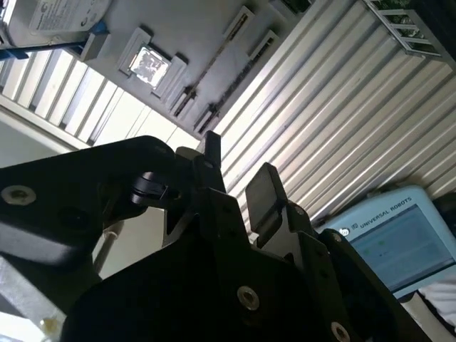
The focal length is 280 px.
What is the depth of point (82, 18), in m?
0.257
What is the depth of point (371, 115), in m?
0.368
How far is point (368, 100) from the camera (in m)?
0.358
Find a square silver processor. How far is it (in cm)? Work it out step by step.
Location: (149, 65)
Endpoints: (135, 56), (163, 76)
Span in the image = sqrt((163 - 135)^2 + (76 - 56)^2) = 34 px
Physical span ≈ 3.7 cm
Distance from the camera = focal length * physical span / span in the image = 280 * 3.7 / 34 = 30.5 cm
